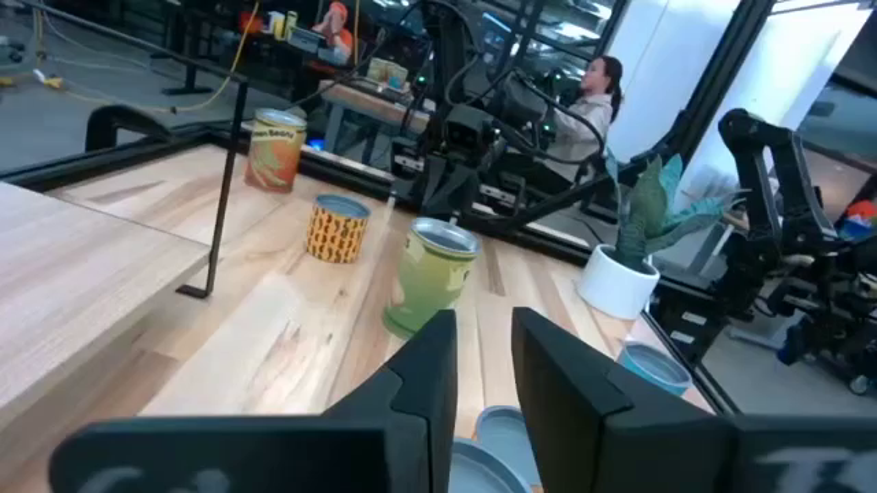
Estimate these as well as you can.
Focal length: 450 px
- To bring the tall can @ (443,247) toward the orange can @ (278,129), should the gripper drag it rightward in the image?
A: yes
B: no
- B
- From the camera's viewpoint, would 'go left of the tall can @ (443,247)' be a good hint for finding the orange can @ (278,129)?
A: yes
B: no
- A
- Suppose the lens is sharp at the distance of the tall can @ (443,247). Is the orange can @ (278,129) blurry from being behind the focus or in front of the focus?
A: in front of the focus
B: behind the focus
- B
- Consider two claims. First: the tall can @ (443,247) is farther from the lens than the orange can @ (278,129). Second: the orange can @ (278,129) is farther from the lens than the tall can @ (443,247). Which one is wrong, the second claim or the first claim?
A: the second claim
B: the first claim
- B
